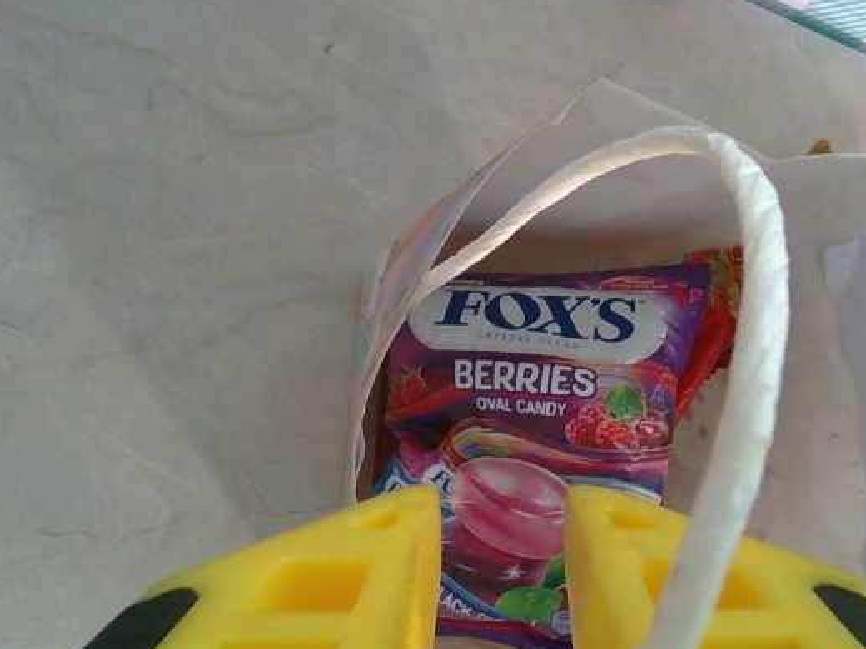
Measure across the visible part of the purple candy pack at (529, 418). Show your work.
True size ~ 13.3 cm
Opposite edges: (487, 637), (558, 275)
Size in pixels = sqrt((558 - 487)**2 + (637 - 275)**2) = 369 px
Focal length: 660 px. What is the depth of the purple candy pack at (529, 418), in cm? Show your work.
Depth = focal length * true size / size in pixels = 660 * 13.3 / 369 = 23.8 cm
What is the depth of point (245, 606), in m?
0.061
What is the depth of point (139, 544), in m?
0.321
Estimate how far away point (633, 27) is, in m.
0.540
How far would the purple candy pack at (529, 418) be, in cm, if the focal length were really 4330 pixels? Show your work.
Depth = focal length * true size / size in pixels = 4330 * 13.3 / 369 = 156.1 cm
